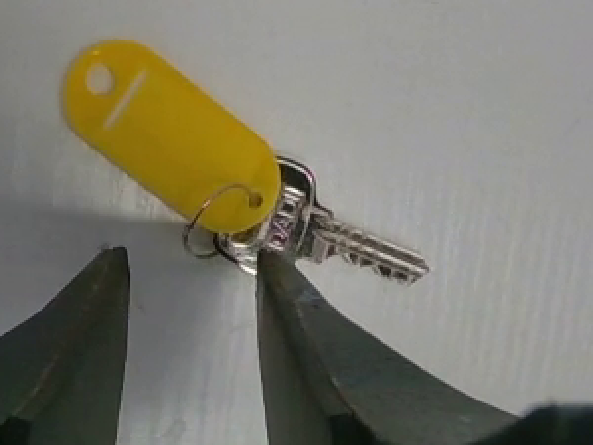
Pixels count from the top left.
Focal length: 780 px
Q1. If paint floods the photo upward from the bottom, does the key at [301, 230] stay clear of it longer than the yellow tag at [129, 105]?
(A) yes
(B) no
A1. B

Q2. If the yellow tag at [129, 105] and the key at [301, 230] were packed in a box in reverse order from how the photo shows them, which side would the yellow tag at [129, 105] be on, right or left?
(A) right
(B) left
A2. A

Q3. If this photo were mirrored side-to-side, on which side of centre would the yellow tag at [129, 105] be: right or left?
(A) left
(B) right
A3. B

